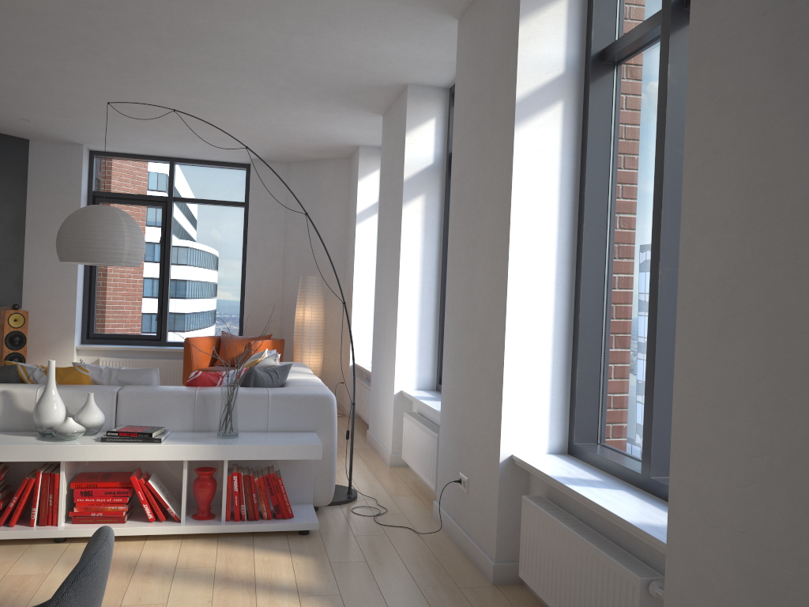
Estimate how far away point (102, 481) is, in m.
3.714
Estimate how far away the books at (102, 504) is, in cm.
369.4
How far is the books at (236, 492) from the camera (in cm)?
381.8
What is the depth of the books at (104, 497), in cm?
369.2
